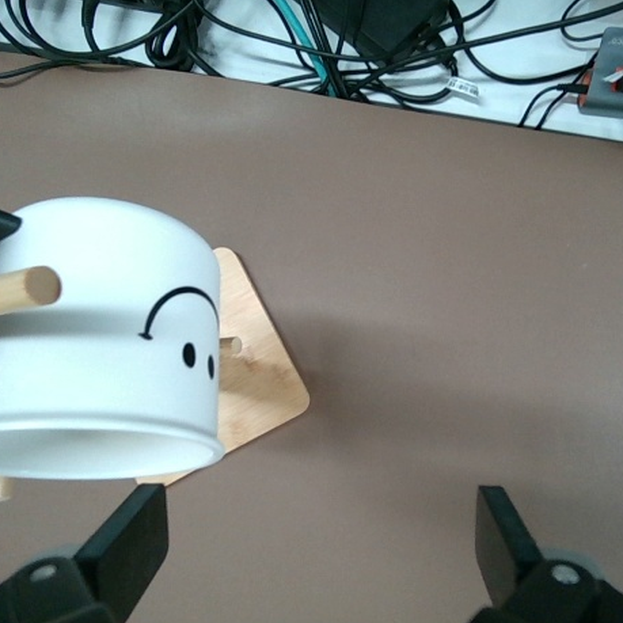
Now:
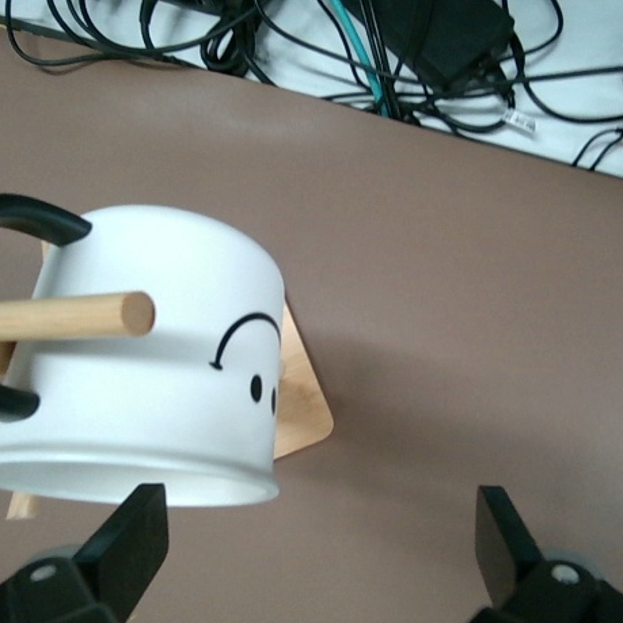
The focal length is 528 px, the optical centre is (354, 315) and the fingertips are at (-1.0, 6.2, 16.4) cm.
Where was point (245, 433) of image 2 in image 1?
[181, 395]
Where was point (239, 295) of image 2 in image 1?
[165, 271]
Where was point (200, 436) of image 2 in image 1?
[134, 399]
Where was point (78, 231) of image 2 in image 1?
[8, 226]
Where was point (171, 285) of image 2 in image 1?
[98, 267]
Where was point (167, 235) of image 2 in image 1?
[91, 222]
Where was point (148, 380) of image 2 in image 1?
[81, 353]
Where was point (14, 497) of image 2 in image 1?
out of view
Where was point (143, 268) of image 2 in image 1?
[69, 253]
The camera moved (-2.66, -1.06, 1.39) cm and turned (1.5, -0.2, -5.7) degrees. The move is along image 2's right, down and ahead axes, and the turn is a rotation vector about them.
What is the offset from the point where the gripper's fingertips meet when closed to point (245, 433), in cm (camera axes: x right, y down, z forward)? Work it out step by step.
Match in image 1: (181, 395)
Lens distortion: small
Corrected for the turn = (181, 395) rotated by (-1.5, 0.2, 5.7) degrees = (175, 392)
Shift in x = 175 − 245 = -70 px
Pixels from centre = 175 − 354 = -179 px
Depth = (focal length × move right − pixels from centre × move ahead) / shift = (528 × (-2.66) − (-179) × 1.39) / (-70) = (-1404.48 − (-248.81)) / (-70) = -1155.67 / (-70) = 16.5 cm
Right of the camera = (x − centre x) × depth / focal length = (245 − 354) × 16.5 / 528 = -3.4 cm
Down from the camera = (y − centre y) × depth / focal length = (433 − 315) × 16.5 / 528 = 3.7 cm
From the fingertips = (right, down, depth) − fingertips = (-3.4, 3.7, 16.5) − (-1.0, 6.2, 16.4) = (-2.4, -2.5, 0.1) cm
If I closed now, would that point be between the fingertips? no
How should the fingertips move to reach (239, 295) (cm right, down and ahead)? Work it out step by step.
Match in image 1: (165, 271)
Lens distortion: small
Corrected for the turn = (165, 271) rotated by (-1.5, 0.2, 5.7) degrees = (172, 267)
Shift in x = 172 − 239 = -67 px
Pixels from centre = 172 − 354 = -182 px
Depth = (focal length × move right − pixels from centre × move ahead) / shift = (528 × (-2.66) − (-182) × 1.39) / (-67) = (-1404.48 − (-252.98)) / (-67) = -1151.5 / (-67) = 17.2 cm
Right of the camera = (x − centre x) × depth / focal length = (239 − 354) × 17.2 / 528 = -3.7 cm
Down from the camera = (y − centre y) × depth / focal length = (295 − 315) × 17.2 / 528 = -0.7 cm
From the fingertips = (right, down, depth) − fingertips = (-3.7, -0.7, 17.2) − (-1.0, 6.2, 16.4) = (-2.7, -6.9, 0.8) cm
If I closed now, would that point be between the fingertips? no
